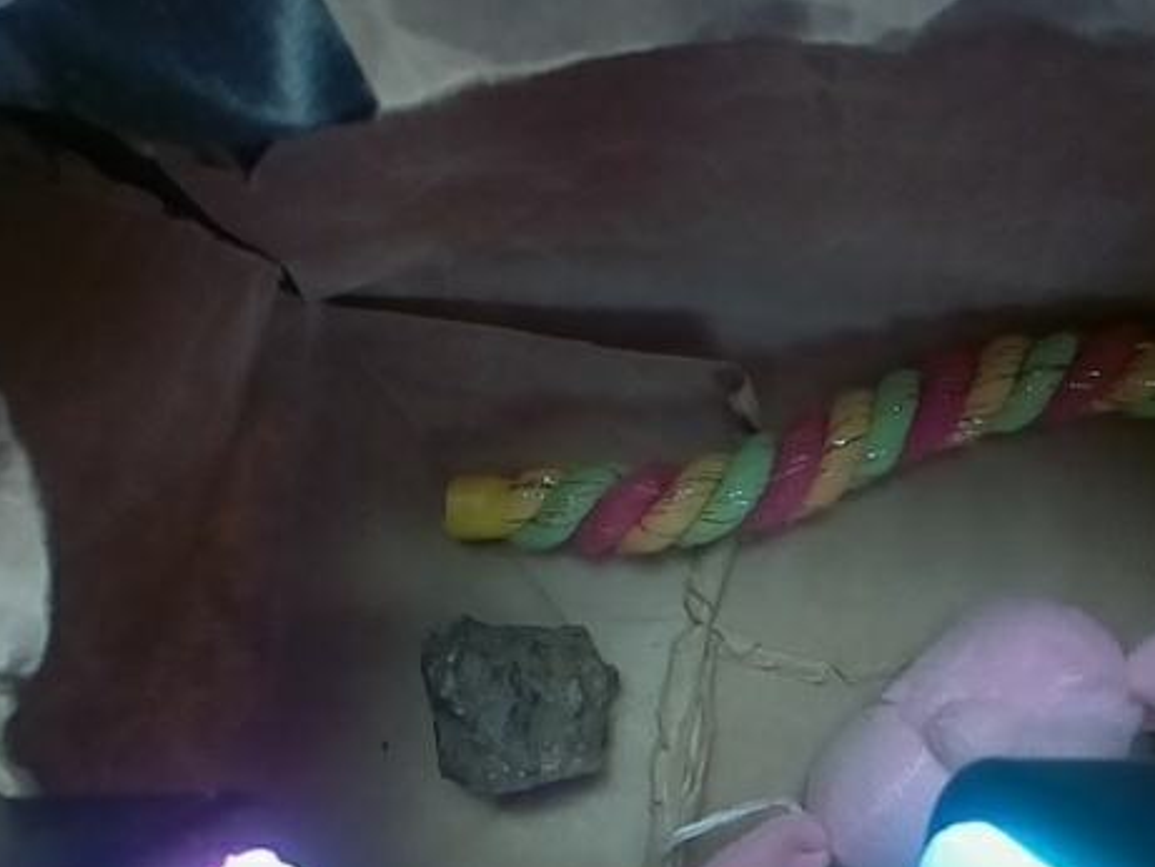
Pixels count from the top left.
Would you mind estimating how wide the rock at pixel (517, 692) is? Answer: roughly 34 mm
